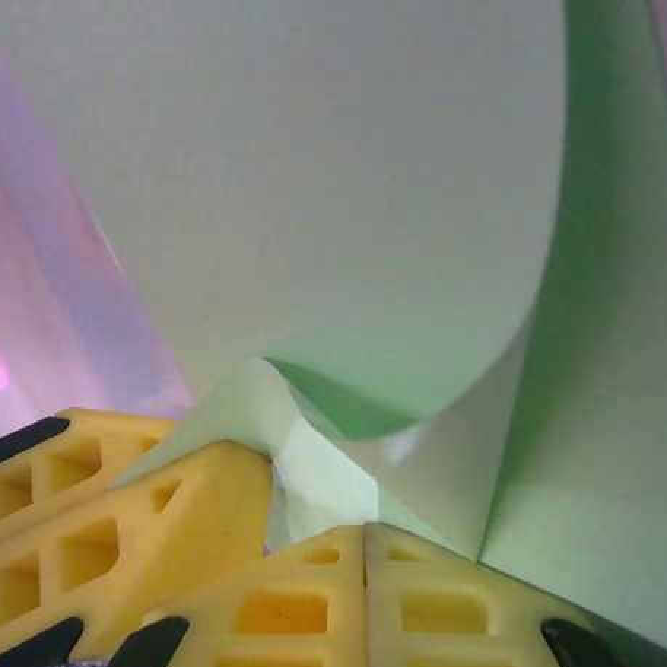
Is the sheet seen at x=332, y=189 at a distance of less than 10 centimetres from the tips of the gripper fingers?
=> yes
